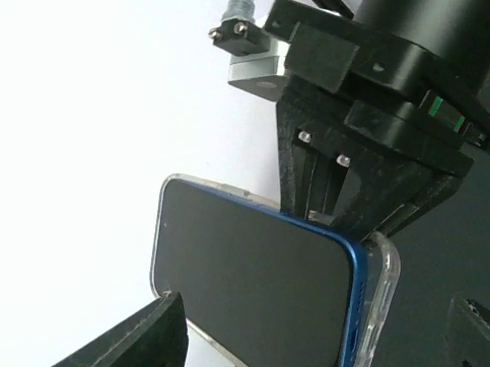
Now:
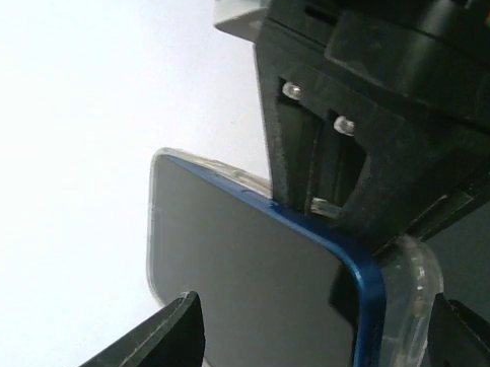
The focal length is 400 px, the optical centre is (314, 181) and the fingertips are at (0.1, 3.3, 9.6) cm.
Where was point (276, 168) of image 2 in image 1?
[286, 188]
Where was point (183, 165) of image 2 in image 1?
[197, 187]
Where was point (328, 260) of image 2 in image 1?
[330, 245]
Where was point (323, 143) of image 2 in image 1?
[317, 171]
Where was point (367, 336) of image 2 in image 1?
[358, 290]
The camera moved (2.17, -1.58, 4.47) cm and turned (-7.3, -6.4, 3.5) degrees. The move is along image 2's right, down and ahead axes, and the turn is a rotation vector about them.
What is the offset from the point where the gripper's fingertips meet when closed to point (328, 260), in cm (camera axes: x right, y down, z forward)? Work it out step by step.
Match in image 1: (330, 245)
Lens distortion: small
Without the rotation = (330, 245) rotated by (7.3, 6.4, -3.5) degrees = (377, 191)
Disparity in y = 191 - 260 = -69 px
Pixels from centre = 191 - 181 = 10 px
Depth = (focal length * move down - pixels from centre * move ahead) / disparity = (400 * (-1.58) - 10 * 4.47) / (-69) = (-632 - 44.7) / (-69) = -676.7 / (-69) = 9.8 cm
Right of the camera = (x - centre x) * depth / focal length = (328 - 314) * 9.8 / 400 = 0.3 cm
Down from the camera = (y - centre y) * depth / focal length = (260 - 181) * 9.8 / 400 = 1.9 cm
Offset = (right, down, depth) - fingertips = (0.3, 1.9, 9.8) - (0.1, 3.3, 9.6) = (0.2, -1.4, 0.2) cm
Would the fingertips close on that exact spot? maybe
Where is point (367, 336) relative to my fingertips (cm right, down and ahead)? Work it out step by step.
Match in image 1: (358, 290)
Lens distortion: small
Without the rotation = (358, 290) rotated by (7.3, 6.4, -3.5) degrees = (407, 234)
Disparity in y = 234 - 336 = -102 px
Pixels from centre = 234 - 181 = 53 px
Depth = (focal length * move down - pixels from centre * move ahead) / disparity = (400 * (-1.58) - 53 * 4.47) / (-102) = (-632 - 236.91) / (-102) = -868.91 / (-102) = 8.5 cm
Right of the camera = (x - centre x) * depth / focal length = (367 - 314) * 8.5 / 400 = 1.1 cm
Down from the camera = (y - centre y) * depth / focal length = (336 - 181) * 8.5 / 400 = 3.3 cm
Offset = (right, down, depth) - fingertips = (1.1, 3.3, 8.5) - (0.1, 3.3, 9.6) = (1.0, 0.0, -1.1) cm
Would the fingertips close on that exact spot? yes
